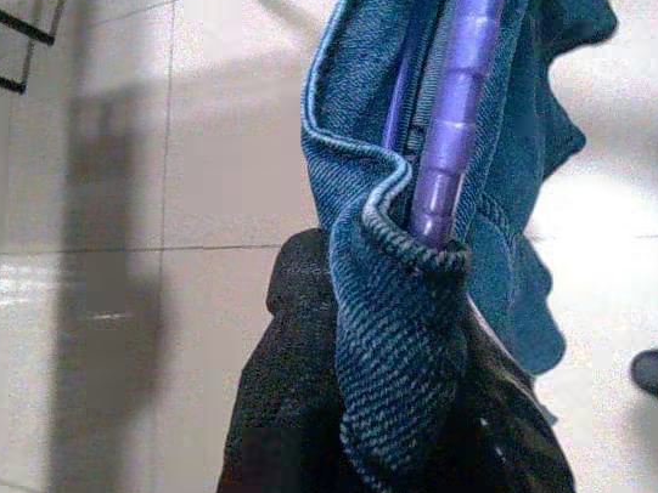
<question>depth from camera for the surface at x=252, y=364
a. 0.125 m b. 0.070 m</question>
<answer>b</answer>
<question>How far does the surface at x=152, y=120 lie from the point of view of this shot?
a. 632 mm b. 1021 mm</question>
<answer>b</answer>
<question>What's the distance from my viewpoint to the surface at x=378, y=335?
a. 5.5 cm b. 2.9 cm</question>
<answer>a</answer>
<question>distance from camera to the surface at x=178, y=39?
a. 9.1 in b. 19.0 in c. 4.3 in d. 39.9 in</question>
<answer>d</answer>
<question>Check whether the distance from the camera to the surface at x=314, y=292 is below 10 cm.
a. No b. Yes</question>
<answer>b</answer>
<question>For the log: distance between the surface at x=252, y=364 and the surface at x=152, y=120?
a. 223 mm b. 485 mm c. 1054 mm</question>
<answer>c</answer>
